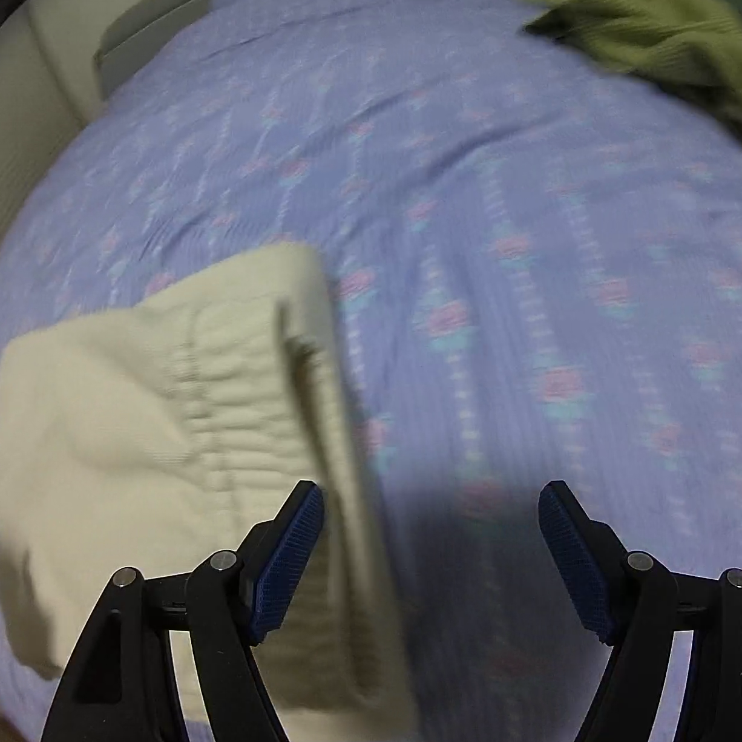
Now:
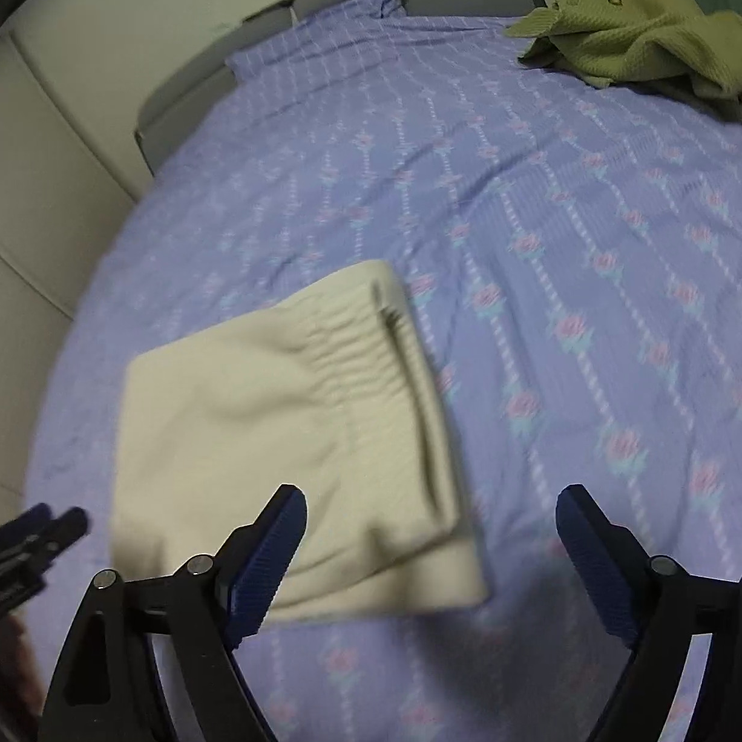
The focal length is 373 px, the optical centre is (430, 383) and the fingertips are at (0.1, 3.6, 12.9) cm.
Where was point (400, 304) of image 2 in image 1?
[319, 322]
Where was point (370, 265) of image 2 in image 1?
[286, 253]
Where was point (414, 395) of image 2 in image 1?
[322, 463]
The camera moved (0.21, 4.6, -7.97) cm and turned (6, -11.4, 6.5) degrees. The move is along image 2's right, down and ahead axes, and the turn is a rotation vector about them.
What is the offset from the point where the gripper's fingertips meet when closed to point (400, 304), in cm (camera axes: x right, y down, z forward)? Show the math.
In image 1: (319, 322)
Lens distortion: small
Corrected for the turn = (319, 322) rotated by (-6, 11.4, -6.5) degrees = (393, 371)
Parallax in y = 371 - 304 = 67 px
Pixels from centre = 371 - 383 = -12 px
Depth = (focal length * move down - pixels from centre * move ahead) / parallax = (373 * 4.6 - (-12) * (-7.97)) / 67 = (1715.8 - 95.64) / 67 = 1620.16 / 67 = 24.2 cm
Right of the camera: about -2.0 cm
Down from the camera: about -5.3 cm
From the fingertips = (right, down, depth) - fingertips = (-2.0, -5.3, 24.2) - (0.1, 3.6, 12.9) = (-2.1, -8.9, 11.3) cm
Is that point where the fingertips would close? no
